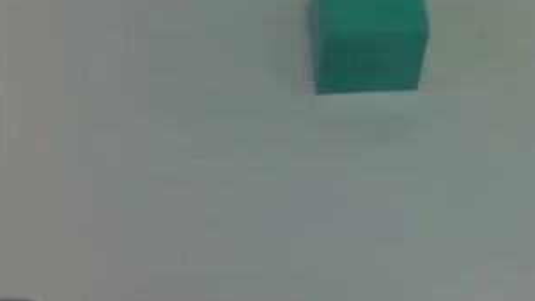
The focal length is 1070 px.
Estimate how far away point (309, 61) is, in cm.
42.8
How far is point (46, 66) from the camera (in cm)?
41.8
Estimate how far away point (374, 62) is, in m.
0.403
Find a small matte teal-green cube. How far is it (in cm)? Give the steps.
Pixel: (369, 30)
Edge pixels: (310, 21), (427, 21)
Size in the image = 427 - 310 = 117 px
True size: about 4.4 cm
Distance = focal length * true size / size in the image = 1070 * 4.4 / 117 = 40.2 cm
